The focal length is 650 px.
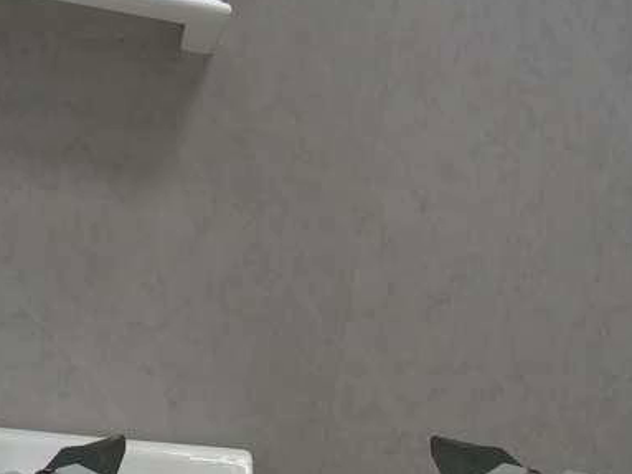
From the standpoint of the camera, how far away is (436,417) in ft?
2.12

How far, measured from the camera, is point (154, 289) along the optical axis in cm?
56.7

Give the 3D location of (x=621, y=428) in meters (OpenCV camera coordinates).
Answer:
(0.328, 0.207, 0.699)

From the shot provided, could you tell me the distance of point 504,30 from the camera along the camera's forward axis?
0.63 m

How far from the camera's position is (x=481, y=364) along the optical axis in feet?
2.15

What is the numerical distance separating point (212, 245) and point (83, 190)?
0.12 m

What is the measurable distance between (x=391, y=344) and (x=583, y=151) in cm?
26.8

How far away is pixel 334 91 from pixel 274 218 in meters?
0.13

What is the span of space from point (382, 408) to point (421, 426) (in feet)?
0.16

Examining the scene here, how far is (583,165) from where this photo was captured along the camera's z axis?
0.67m

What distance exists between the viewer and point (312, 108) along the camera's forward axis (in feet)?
1.95

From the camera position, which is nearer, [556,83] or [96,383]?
[96,383]

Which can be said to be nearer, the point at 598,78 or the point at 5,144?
the point at 5,144

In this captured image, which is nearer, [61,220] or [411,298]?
[61,220]

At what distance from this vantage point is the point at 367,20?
0.60 meters

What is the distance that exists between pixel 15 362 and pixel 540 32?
0.58 meters

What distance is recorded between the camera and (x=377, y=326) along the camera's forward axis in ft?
2.05

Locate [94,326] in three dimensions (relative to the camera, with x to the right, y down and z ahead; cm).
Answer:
(-20.1, 8.1, 55.6)

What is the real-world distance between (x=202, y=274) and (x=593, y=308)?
40.4cm

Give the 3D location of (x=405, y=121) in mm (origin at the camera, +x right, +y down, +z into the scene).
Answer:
(81, -106, 616)

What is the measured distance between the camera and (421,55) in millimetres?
615
